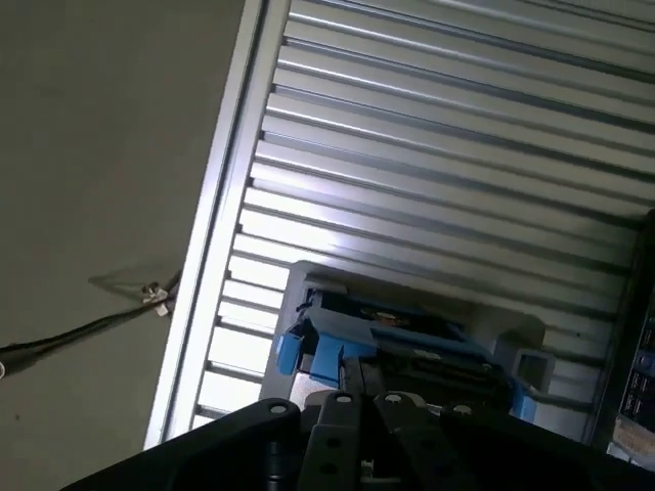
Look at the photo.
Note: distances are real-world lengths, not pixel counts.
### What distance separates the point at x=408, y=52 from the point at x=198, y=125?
37.2 inches

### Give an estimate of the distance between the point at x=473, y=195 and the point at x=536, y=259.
2.9 inches

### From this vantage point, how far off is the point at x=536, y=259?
13.0 inches

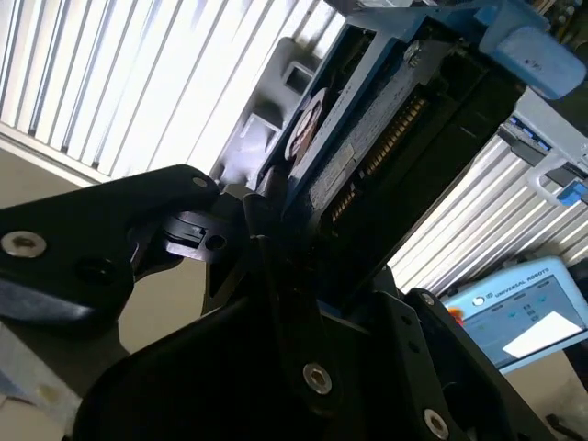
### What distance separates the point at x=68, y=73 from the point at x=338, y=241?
17.8 inches

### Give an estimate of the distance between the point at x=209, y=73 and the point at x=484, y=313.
20.5 inches

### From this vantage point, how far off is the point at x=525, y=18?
3.0 inches

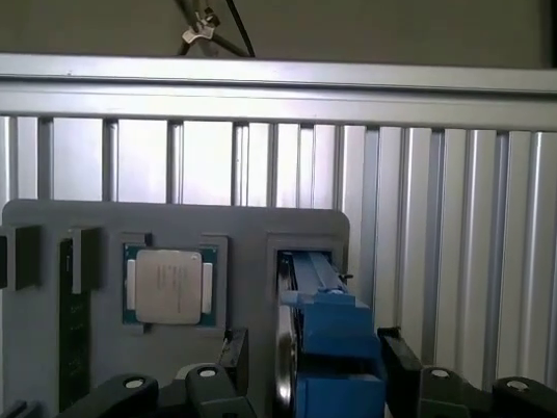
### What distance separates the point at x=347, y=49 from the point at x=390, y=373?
41.1 inches

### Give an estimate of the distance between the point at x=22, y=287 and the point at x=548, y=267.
12.3 inches

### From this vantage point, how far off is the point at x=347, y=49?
41.1 inches

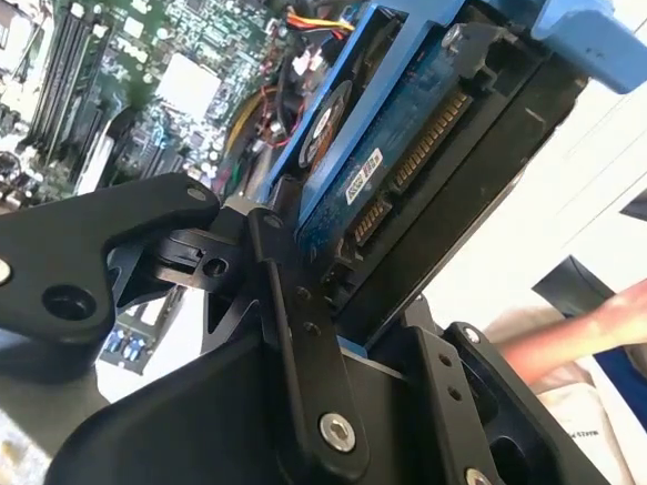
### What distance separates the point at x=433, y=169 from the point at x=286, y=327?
1.8 inches

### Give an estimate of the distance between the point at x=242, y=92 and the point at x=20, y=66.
7.7 inches

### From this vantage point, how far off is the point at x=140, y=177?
17.2 inches

